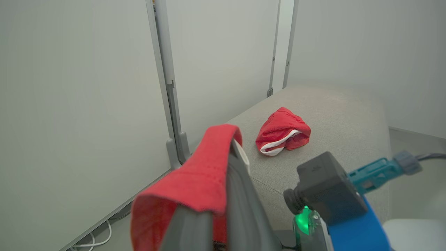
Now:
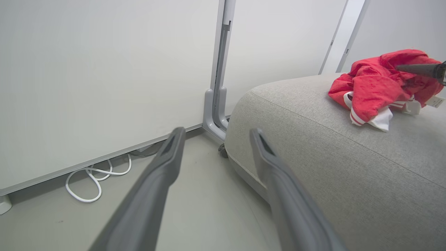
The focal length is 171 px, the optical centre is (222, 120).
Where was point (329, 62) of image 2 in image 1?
[276, 74]
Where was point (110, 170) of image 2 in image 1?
[93, 242]
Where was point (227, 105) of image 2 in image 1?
[190, 144]
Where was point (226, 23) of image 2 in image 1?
[169, 82]
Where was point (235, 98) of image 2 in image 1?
[196, 136]
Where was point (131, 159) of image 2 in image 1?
[110, 225]
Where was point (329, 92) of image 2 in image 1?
[256, 141]
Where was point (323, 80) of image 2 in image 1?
[259, 117]
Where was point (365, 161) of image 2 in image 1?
[282, 203]
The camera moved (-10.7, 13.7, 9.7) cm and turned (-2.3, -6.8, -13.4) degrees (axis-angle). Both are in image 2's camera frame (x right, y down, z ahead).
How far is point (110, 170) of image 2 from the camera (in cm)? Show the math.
In image 1: (93, 242)
Lens distortion: too large to triangulate
Depth ≈ 57.5 cm
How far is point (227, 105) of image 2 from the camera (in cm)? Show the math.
In image 1: (190, 144)
Lens distortion: small
Corrected for the turn = (190, 144) rotated by (2.3, 6.8, 13.4) degrees = (207, 131)
Disparity in y = 131 − 105 = 26 px
Pixels from centre = 131 − 120 = 11 px
Depth = (focal length × move down − pixels from centre × move ahead) ÷ disparity = (171 × 13.7 − 11 × 9.7) ÷ 26 = (2342.7 − 106.7) ÷ 26 = 2236 ÷ 26 = 86.0 cm
